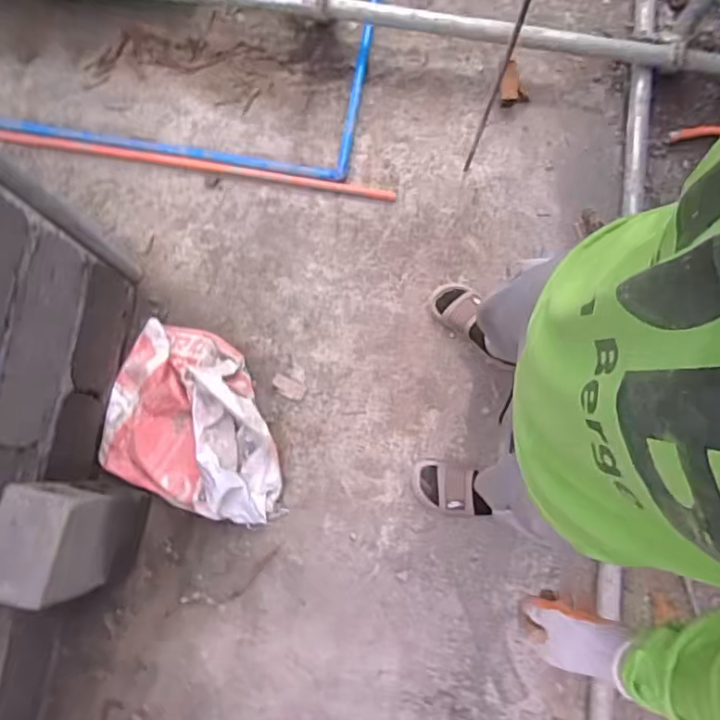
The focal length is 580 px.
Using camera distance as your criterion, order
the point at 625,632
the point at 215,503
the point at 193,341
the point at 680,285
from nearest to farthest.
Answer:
the point at 680,285 < the point at 625,632 < the point at 215,503 < the point at 193,341

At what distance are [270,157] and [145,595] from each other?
109.8cm

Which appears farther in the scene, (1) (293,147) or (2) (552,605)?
(1) (293,147)

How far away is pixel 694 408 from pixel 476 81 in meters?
1.45

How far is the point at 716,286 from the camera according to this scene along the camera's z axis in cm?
26.3

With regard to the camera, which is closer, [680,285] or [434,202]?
[680,285]

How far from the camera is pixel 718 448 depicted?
263 mm

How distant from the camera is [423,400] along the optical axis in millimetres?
1382

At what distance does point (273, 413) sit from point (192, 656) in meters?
0.56

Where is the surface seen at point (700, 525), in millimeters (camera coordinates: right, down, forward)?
(177, 86, 300)

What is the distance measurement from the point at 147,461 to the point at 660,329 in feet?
3.99

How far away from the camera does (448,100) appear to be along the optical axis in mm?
1502

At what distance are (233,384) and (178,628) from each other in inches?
22.13

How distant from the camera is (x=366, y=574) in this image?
1315 mm

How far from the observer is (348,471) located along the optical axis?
1362 millimetres

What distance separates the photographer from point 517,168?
57.97 inches

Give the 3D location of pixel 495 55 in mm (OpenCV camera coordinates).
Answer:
(354, -796, 1514)

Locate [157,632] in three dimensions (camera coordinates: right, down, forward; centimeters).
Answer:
(-45.1, 60.7, 130.3)

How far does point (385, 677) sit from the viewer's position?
1278 millimetres

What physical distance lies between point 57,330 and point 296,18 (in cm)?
102.0

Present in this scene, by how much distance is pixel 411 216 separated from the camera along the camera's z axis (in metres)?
1.46

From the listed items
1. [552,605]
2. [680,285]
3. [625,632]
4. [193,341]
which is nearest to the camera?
[680,285]

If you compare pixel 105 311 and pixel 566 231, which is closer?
pixel 105 311
